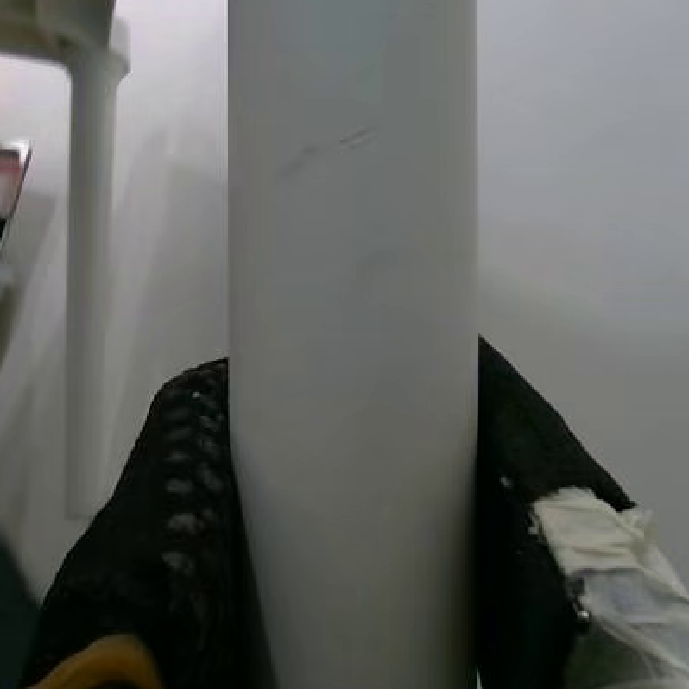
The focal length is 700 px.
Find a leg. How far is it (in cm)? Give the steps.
Position in the image: (353, 349)
Edges: (230, 347), (477, 347)
Size in pixels = 477 - 230 = 247 px
Real size: about 2.5 cm
Distance = focal length * real size / size in pixels = 700 * 2.5 / 247 = 7.1 cm
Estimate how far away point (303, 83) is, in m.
0.069
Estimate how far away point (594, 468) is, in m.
0.065
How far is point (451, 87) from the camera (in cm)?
7.0
